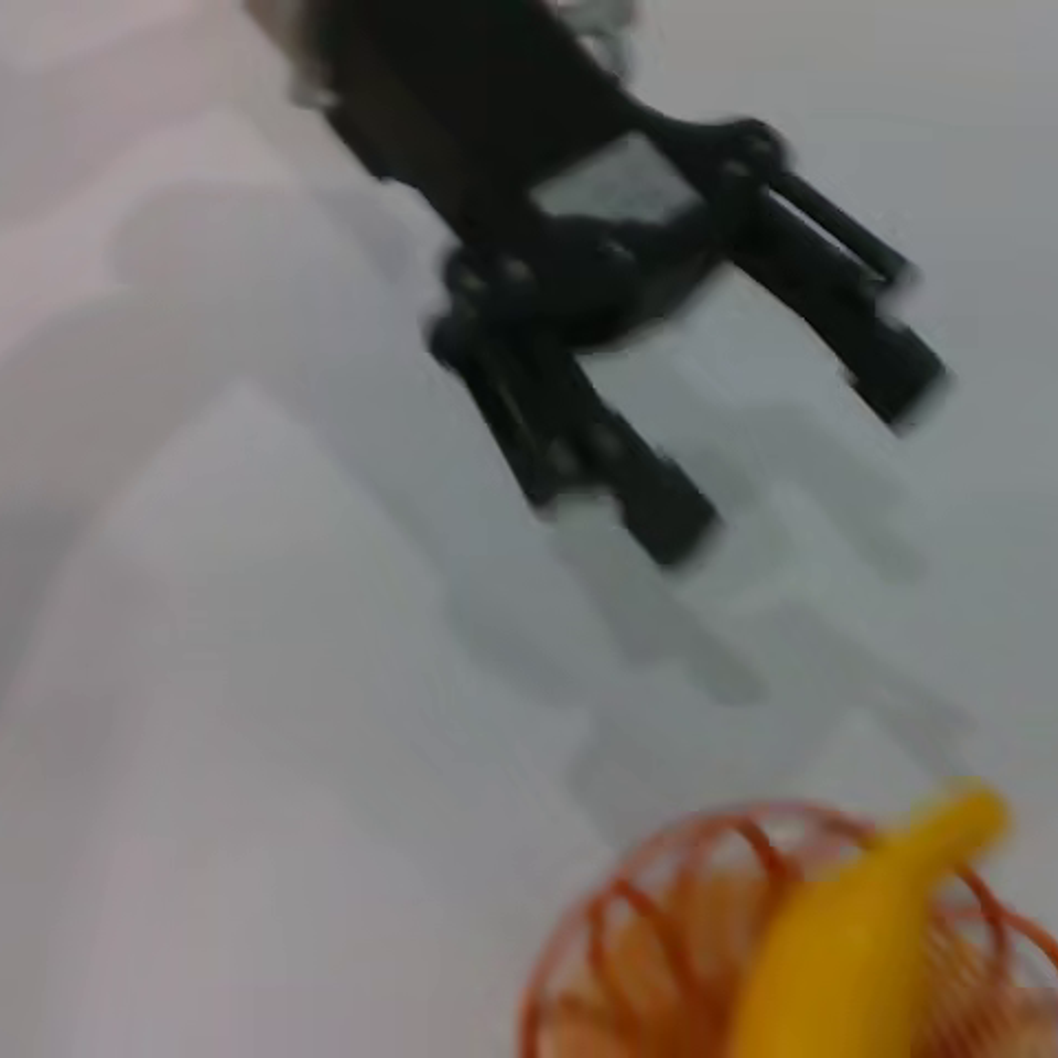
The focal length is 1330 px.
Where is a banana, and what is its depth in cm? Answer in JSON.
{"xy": [847, 951], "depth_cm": 26.4}
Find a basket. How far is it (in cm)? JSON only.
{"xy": [609, 951], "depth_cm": 28.5}
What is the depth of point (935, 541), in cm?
39.6
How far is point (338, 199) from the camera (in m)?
0.47
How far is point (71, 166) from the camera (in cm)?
47.4
